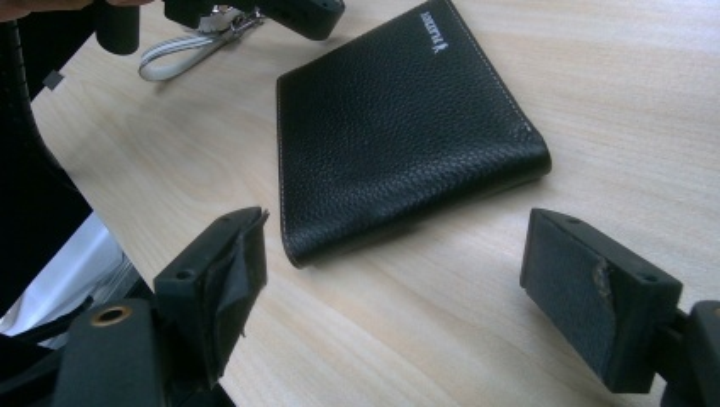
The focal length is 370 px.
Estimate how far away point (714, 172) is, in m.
0.110
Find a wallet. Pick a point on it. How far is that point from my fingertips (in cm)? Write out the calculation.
Where the fingertips would meet: at (388, 224), depth ~ 11.2 cm
Wallet: at (408, 134), depth ~ 14.5 cm
Ahead = object depth - fingertip depth = 14.5 - 11.2 = 3.3 cm
Right of the fingertips ~ 1.0 cm
Down from the fingertips ~ -3.3 cm
Distance = sqrt(ahead**2 + right**2 + down**2) = sqrt(3.3**2 + 1.0**2 + (-3.3)**2) = 4.8 cm
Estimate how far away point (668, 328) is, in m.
0.062
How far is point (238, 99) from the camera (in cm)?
24.1
